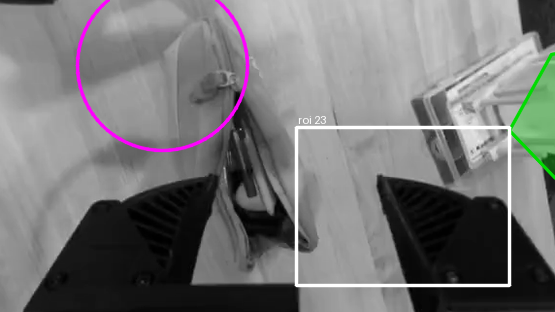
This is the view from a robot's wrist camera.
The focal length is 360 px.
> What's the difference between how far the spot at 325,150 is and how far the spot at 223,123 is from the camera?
0.130 m
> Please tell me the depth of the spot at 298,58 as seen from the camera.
0.388 m
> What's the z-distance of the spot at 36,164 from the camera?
0.325 m
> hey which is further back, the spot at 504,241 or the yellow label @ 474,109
The yellow label @ 474,109
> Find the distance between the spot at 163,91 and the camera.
0.349 m
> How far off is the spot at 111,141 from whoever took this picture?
0.340 m
